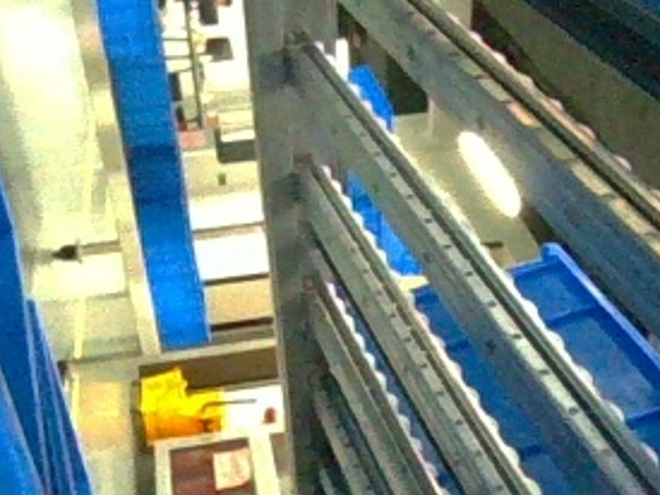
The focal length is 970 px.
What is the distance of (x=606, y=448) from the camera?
537 mm

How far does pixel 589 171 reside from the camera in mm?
509

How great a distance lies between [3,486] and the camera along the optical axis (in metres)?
0.719

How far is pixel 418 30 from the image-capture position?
71.2 centimetres

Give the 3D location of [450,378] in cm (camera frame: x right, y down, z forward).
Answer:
(10.7, 11.8, 85.7)

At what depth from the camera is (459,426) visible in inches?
31.90

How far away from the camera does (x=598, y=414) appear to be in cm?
56.4

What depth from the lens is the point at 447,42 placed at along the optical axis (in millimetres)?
679

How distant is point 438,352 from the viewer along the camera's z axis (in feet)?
2.929

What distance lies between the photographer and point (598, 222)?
48.2 centimetres

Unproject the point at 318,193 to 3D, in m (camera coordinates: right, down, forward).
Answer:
(-0.014, -0.062, 1.164)
